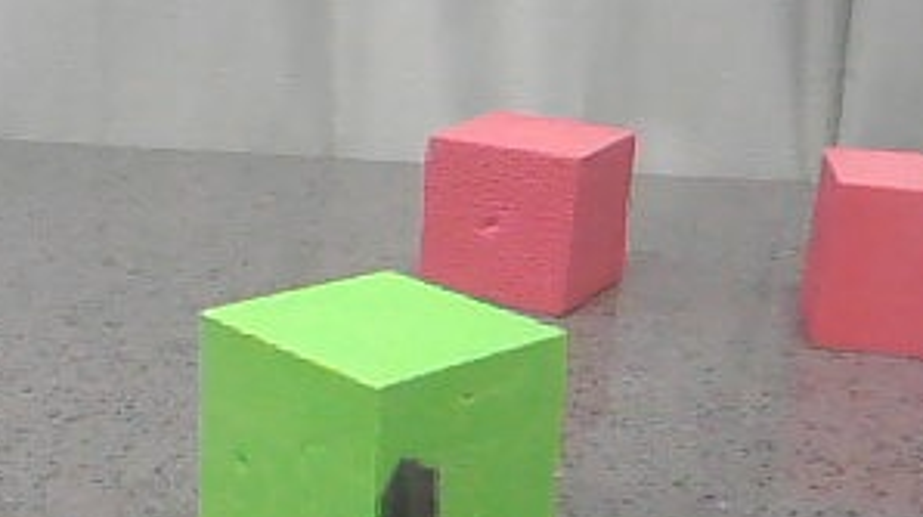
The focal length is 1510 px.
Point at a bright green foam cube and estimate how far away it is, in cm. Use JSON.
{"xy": [336, 382], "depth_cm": 31.3}
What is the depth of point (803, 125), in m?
0.787
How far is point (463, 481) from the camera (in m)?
0.330
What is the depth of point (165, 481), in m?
0.404
